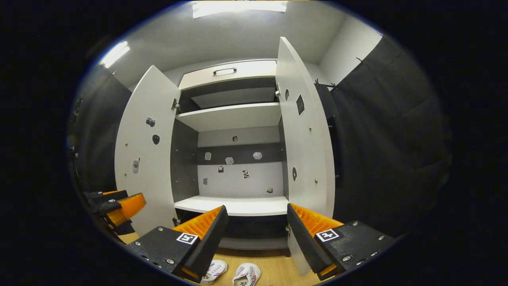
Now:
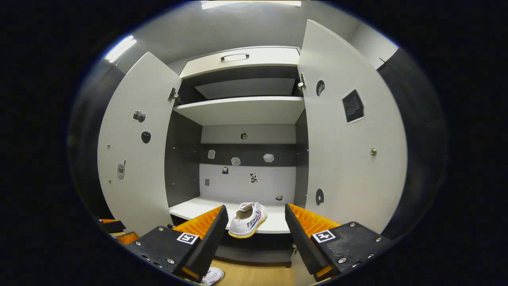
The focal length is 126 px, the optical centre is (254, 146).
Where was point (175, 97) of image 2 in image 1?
[177, 106]
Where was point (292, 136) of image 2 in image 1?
[276, 136]
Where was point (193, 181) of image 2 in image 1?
[193, 181]
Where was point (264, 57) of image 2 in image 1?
[249, 71]
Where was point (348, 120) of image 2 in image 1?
[299, 114]
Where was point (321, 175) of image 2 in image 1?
[294, 156]
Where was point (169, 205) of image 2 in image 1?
[174, 200]
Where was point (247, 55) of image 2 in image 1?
[234, 70]
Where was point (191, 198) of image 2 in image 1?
[192, 196]
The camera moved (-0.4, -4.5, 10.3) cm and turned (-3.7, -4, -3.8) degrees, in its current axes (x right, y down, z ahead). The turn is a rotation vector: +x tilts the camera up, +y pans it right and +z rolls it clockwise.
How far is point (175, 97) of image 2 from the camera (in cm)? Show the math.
Match in image 1: (177, 106)
Lens distortion: too large to triangulate
Depth by eye ≈ 38.9 cm
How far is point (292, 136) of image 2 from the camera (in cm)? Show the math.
Match in image 1: (276, 136)
Lens distortion: small
Corrected for the turn = (276, 136) rotated by (3.7, 4, 3.8) degrees = (286, 129)
Disparity in y = 129 - 136 = -7 px, too small to triangulate
Depth by eye ≈ 59.8 cm
